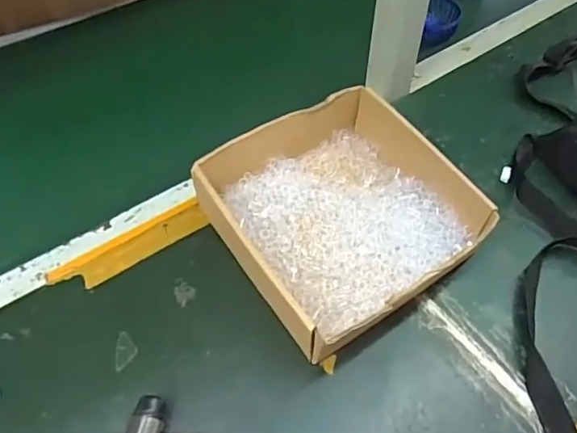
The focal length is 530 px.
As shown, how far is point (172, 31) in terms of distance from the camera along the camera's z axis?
0.845 m

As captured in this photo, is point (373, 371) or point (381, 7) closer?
point (373, 371)

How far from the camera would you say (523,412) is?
417mm

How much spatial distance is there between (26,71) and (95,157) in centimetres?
15.1

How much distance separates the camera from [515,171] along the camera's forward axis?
1.808 ft

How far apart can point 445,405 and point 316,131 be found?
0.293m

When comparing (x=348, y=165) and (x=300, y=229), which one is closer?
(x=300, y=229)

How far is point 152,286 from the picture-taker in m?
0.487

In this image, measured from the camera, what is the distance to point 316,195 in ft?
1.711

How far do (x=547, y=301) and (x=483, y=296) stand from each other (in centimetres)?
5.8

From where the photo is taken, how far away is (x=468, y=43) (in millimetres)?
682

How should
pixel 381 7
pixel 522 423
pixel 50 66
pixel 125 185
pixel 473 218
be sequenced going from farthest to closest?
pixel 125 185
pixel 50 66
pixel 381 7
pixel 473 218
pixel 522 423

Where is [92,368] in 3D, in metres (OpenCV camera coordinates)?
(-0.156, 0.123, 0.443)

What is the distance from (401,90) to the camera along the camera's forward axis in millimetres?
615

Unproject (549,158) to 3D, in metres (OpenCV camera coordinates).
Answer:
(0.289, -0.064, 0.560)

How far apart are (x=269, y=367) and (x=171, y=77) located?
57.3 centimetres

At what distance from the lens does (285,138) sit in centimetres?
53.1

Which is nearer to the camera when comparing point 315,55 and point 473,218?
point 473,218

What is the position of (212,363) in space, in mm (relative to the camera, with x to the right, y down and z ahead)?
(-62, 123, 448)

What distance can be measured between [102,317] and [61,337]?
0.109 feet

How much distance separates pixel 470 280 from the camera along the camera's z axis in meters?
0.490

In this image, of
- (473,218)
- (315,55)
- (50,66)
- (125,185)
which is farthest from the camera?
(315,55)

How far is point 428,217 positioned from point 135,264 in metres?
0.277
